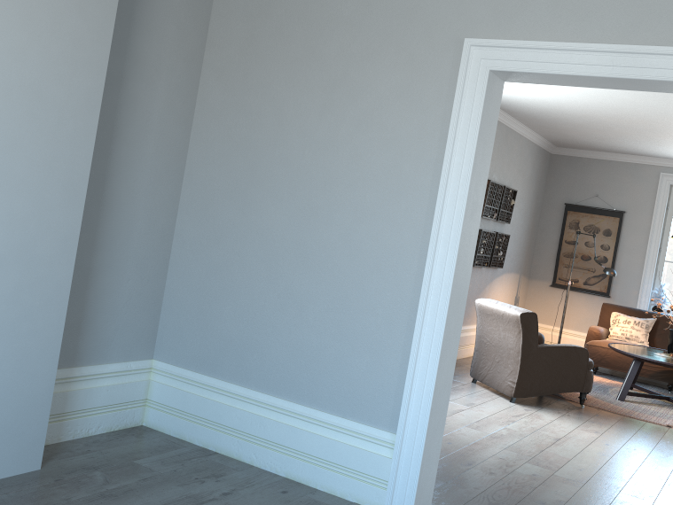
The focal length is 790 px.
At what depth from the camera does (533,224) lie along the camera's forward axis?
34.1 feet

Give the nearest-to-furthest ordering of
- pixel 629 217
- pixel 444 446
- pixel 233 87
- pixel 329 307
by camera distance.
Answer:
pixel 329 307, pixel 233 87, pixel 444 446, pixel 629 217

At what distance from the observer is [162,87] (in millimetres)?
4099

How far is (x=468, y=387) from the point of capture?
702 cm

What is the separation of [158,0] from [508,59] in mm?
1791

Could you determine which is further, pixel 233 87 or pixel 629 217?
pixel 629 217

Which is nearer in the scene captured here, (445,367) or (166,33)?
(445,367)

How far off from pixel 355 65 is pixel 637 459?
3454mm

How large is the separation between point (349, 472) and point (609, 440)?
2914 mm

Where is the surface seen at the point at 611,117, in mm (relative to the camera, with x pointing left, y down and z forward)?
(-2724, -1340, 7688)

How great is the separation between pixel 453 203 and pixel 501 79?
0.64 metres

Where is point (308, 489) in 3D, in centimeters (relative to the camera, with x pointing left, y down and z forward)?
(13, 113, 377)

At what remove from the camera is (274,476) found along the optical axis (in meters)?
3.88

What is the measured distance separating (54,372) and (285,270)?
1185 millimetres

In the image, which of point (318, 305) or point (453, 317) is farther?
point (318, 305)

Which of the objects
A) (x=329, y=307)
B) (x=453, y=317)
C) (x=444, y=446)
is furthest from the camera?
(x=444, y=446)

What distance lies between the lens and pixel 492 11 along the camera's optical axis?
3515 mm

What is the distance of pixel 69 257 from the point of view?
11.2 ft

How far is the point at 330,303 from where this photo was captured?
386 cm

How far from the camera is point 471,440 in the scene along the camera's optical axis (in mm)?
5176

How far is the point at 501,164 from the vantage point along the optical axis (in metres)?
8.88

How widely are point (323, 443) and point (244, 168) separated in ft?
4.81

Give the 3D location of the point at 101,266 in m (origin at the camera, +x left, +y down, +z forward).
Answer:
(1.17, 0.07, 3.95)
